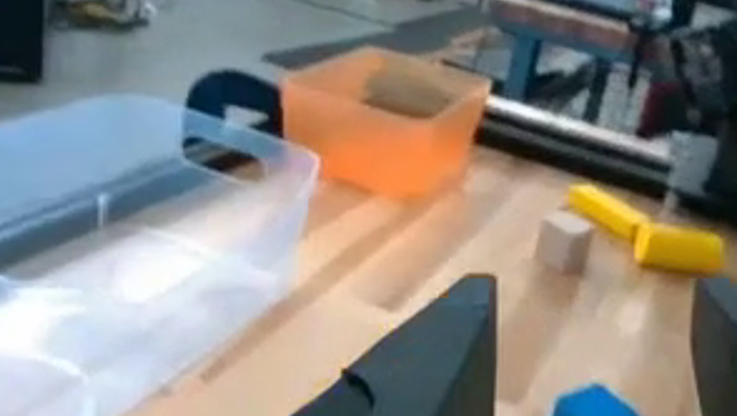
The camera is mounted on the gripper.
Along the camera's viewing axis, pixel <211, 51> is 4147 millimetres out.
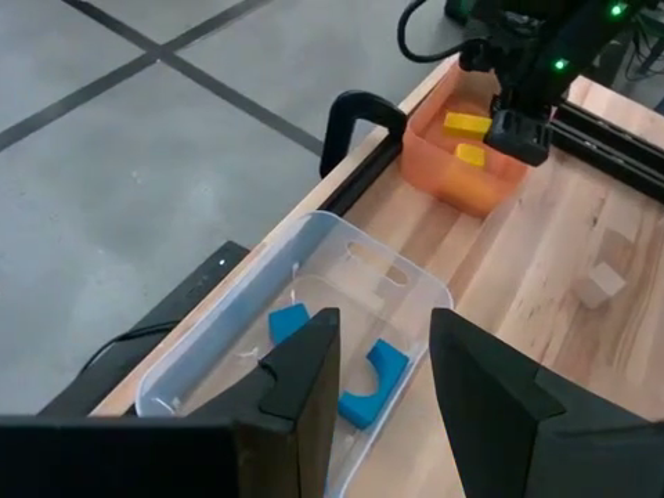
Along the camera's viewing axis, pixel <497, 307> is 418 millimetres out.
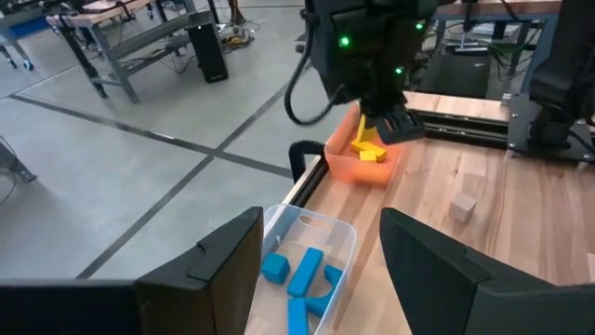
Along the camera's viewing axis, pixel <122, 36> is 3472 millimetres out.
